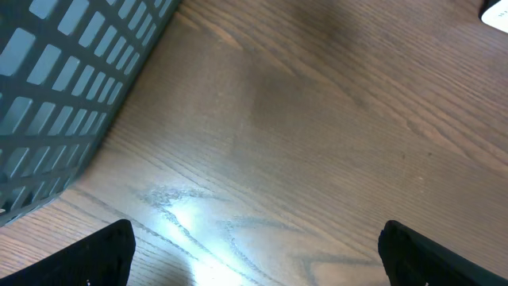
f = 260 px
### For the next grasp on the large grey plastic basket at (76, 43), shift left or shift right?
left

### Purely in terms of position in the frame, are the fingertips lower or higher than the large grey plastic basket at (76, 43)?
lower

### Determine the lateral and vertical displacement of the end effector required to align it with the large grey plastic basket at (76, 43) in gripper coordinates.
left by 12.3 cm / up by 5.7 cm

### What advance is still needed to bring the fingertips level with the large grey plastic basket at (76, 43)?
11.8 cm

